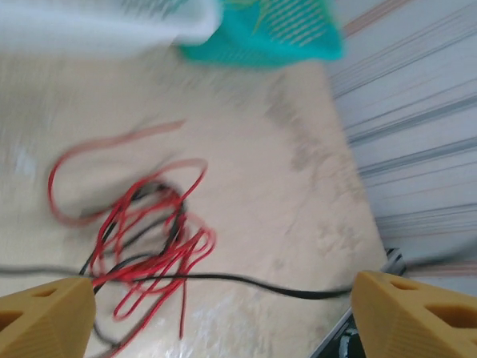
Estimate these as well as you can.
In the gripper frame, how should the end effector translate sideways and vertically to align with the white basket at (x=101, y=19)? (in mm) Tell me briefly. You'd move 75 mm to the left and 73 mm up.
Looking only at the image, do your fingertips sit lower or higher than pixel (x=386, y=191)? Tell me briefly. The fingertips are lower in the image.
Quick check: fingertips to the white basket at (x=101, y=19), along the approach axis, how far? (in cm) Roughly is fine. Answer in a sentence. For the fingertips to be even with the white basket at (x=101, y=19), the arm must advance 15 cm.
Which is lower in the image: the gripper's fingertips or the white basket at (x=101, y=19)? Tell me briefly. The gripper's fingertips are lower in the image.
